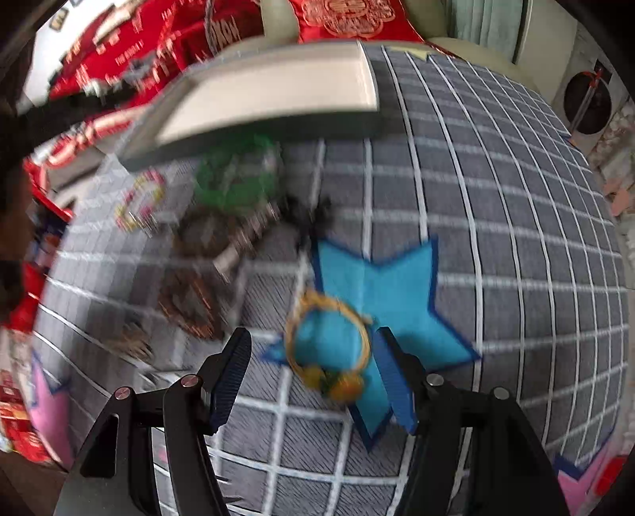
need distance the surface at (508, 210) to the surface at (371, 445)
Reply in plain English.
=> Just about 0.196 meters.
In this picture, how far from the camera is the surface at (340, 233)? Reply in plain English.
=> Around 0.158 meters.
Relative to the camera, is the surface at (371, 445) nearer than the surface at (143, 328)? Return a boolean.
=> true
In the actual world, the surface at (143, 328) is how far from the surface at (249, 119)? Reply in plain English.
=> ~0.183 meters
The surface at (249, 119) closer than the surface at (493, 283)? Return a boolean.
=> false
